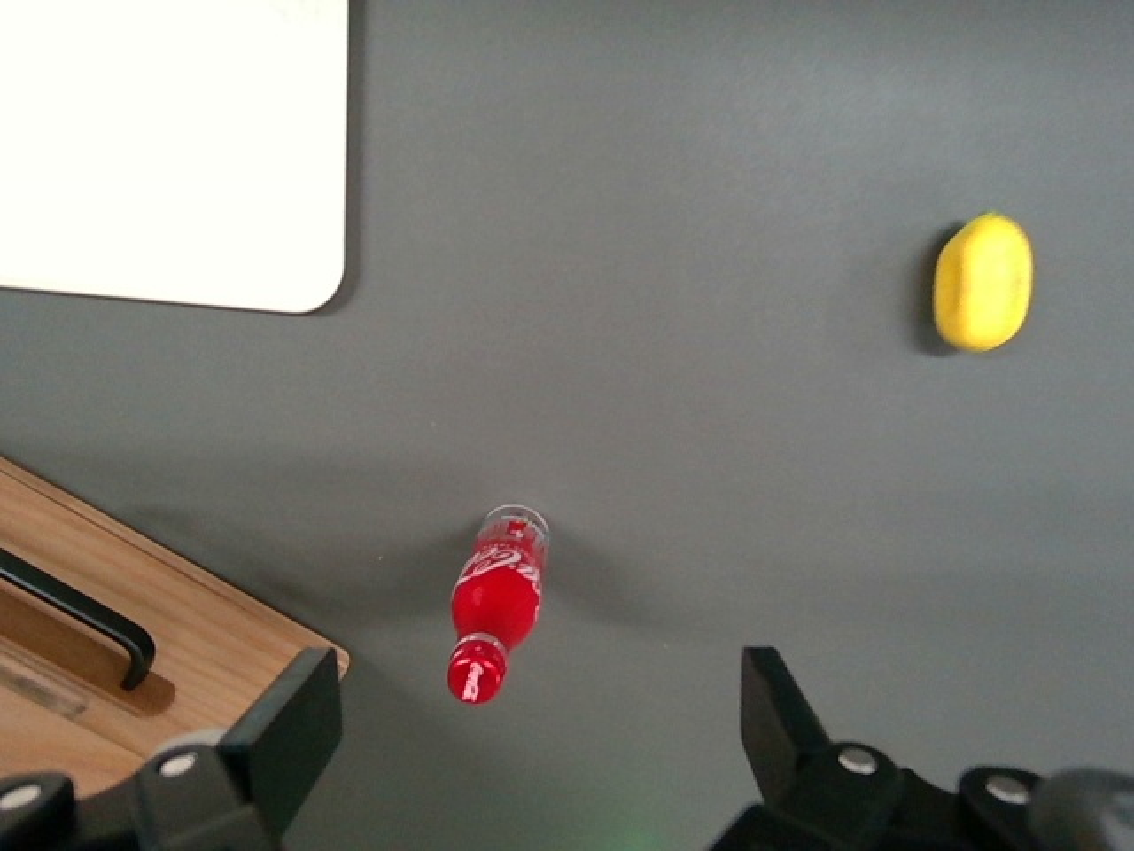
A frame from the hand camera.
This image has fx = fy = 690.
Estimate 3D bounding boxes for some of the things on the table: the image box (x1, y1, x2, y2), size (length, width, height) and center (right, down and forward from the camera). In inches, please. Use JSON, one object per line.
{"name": "red soda bottle", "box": [448, 505, 549, 704], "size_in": [1.8, 1.5, 7.2], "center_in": [-1.5, 3.6, 16.3]}
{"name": "yellow mango", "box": [934, 213, 1033, 351], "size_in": [3.2, 1.8, 1.9], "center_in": [10.4, -3.7, 17.2]}

